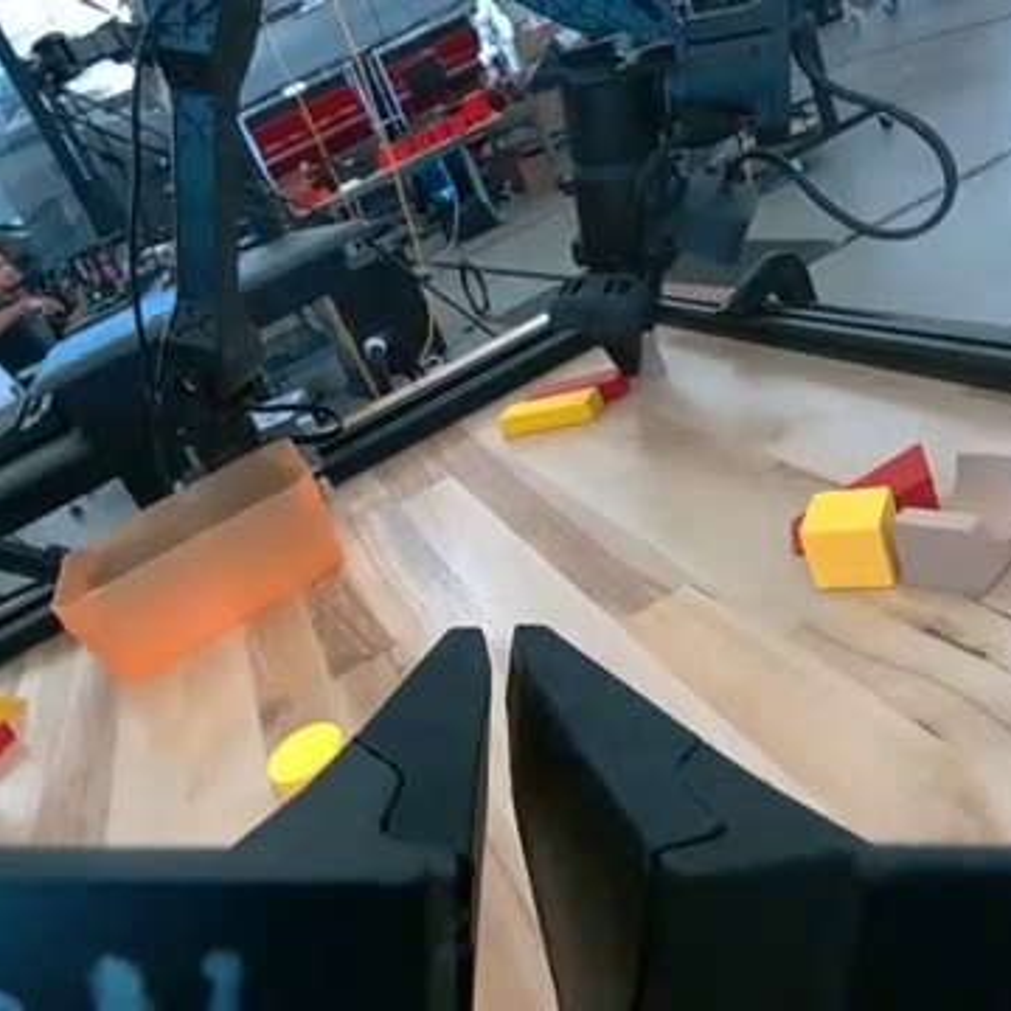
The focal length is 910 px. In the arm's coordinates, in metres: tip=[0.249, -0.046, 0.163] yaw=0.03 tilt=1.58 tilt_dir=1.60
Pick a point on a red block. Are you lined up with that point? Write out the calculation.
Red block: pixel (902, 476)
Where the gripper would land if it went straight down: below the image
Gap right in the image ≈ 0.151 m
Gap up in the image ≈ 0.269 m
Image right, in the arm's axes = (cos(yaw), sin(yaw)) = (cos(0.03), sin(0.03)) = (1.000, 0.030)
Image up, in the arm's axes = (-sin(yaw), cos(yaw)) = (-0.030, 1.000)
Move = gap right * image right + gap up * image up = 0.151 * (1.000, 0.030) + 0.269 * (-0.030, 1.000) = (0.143, 0.274) m
New position = tip + move = (0.249, -0.046) + (0.143, 0.274) = (0.392, 0.228) m
Length of the move = sqrt(0.143^2 + 0.274^2) = 0.309 m
Lined up (within 0.02 m)? 0.309 >= 0.02, so no
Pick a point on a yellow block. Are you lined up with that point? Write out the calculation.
Yellow block: pixel (299, 748)
Where the gripper would land if it went straight down: below the image
Gap right in the image ≈ -0.106 m
Gap up in the image ≈ 0.184 m
Image right, in the arm's axes = (cos(yaw), sin(yaw)) = (cos(0.03), sin(0.03)) = (1.000, 0.030)
Image up, in the arm's axes = (-sin(yaw), cos(yaw)) = (-0.030, 1.000)
Move = gap right * image right + gap up * image up = -0.106 * (1.000, 0.030) + 0.184 * (-0.030, 1.000) = (-0.112, 0.181) m
New position = tip + move = (0.249, -0.046) + (-0.112, 0.181) = (0.137, 0.135) m
Length of the move = sqrt((-0.112)^2 + 0.181^2) = 0.213 m
Lined up (within 0.02 m)? 0.213 >= 0.02, so no
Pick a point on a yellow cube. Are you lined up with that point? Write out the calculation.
Yellow cube: pixel (846, 523)
Where the gripper would land if it went straight down: below the image
Gap right in the image ≈ 0.115 m
Gap up in the image ≈ 0.241 m
Image right, in the arm's axes = (cos(yaw), sin(yaw)) = (cos(0.03), sin(0.03)) = (1.000, 0.030)
Image up, in the arm's axes = (-sin(yaw), cos(yaw)) = (-0.030, 1.000)
Move = gap right * image right + gap up * image up = 0.115 * (1.000, 0.030) + 0.241 * (-0.030, 1.000) = (0.108, 0.244) m
New position = tip + move = (0.249, -0.046) + (0.108, 0.244) = (0.357, 0.198) m
Length of the move = sqrt(0.108^2 + 0.244^2) = 0.267 m
Lined up (within 0.02 m)? 0.267 >= 0.02, so no
